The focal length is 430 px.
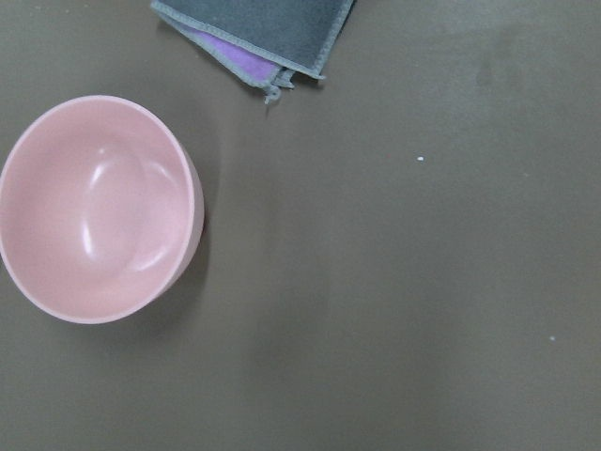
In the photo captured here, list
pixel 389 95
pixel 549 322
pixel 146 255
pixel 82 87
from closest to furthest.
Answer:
pixel 549 322, pixel 389 95, pixel 146 255, pixel 82 87

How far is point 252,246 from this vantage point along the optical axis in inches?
11.57

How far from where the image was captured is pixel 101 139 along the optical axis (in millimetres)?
303

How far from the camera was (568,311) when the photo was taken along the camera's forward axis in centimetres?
25.0

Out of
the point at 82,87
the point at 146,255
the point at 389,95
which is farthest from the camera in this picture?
the point at 82,87

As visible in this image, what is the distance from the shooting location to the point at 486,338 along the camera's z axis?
0.258m

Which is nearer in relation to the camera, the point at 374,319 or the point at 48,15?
the point at 374,319

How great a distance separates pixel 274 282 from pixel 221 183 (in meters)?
0.078

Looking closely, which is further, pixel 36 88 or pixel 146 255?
pixel 36 88

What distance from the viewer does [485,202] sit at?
26.3 centimetres

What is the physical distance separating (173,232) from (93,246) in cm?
6.3

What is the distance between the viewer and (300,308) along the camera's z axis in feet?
0.931

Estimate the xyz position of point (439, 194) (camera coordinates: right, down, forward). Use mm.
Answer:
(85, -18, 269)

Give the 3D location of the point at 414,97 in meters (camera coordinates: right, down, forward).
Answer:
(0.072, -0.081, 0.276)

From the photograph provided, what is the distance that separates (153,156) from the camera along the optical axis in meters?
0.308

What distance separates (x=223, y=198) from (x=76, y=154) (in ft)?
0.356

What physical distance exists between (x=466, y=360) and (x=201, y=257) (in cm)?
18.3

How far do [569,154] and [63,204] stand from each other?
1.096 ft

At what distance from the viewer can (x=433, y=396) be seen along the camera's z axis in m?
0.263

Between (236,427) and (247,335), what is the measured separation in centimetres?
6.0

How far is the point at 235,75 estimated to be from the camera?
0.304 m

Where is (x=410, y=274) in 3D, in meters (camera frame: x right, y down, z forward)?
(0.068, 0.032, 0.270)

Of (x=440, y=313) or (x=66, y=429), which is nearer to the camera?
(x=440, y=313)
